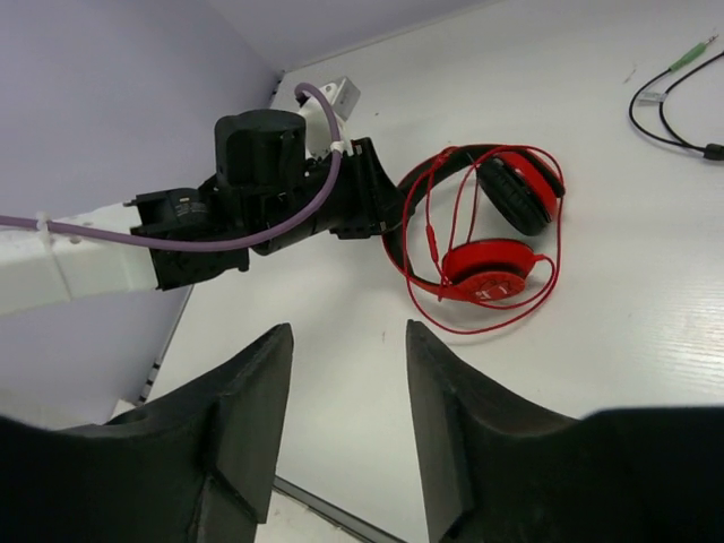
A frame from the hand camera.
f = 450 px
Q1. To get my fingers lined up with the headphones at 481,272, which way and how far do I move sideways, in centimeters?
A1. 11.4 centimeters right.

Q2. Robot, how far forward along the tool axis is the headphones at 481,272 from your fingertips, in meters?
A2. Looks like 0.184 meters.

